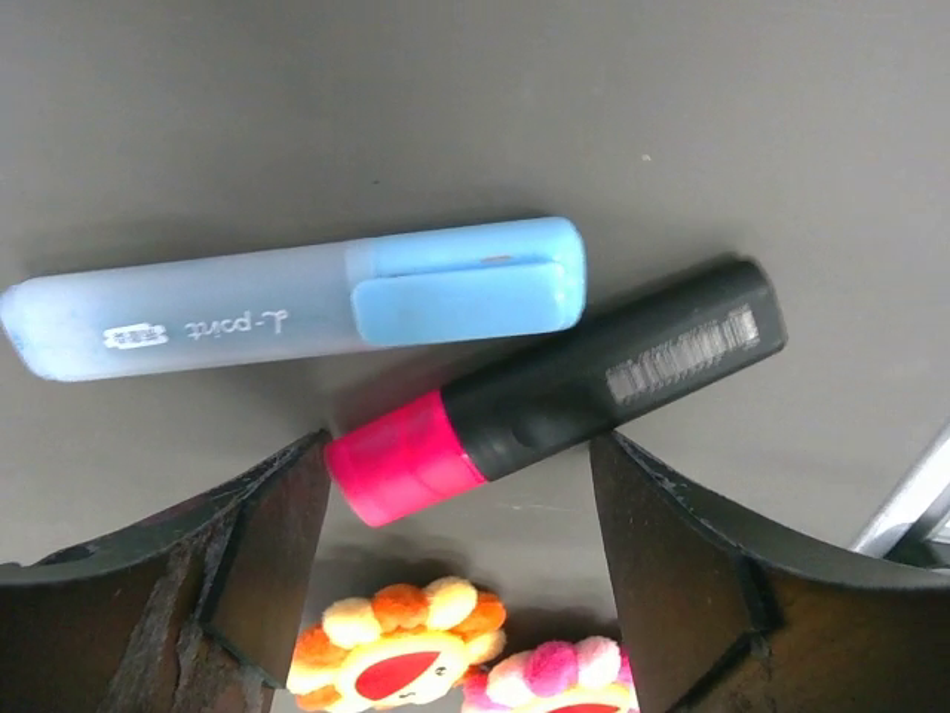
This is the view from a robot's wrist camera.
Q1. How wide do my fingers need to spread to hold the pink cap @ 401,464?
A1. 3.1 cm.

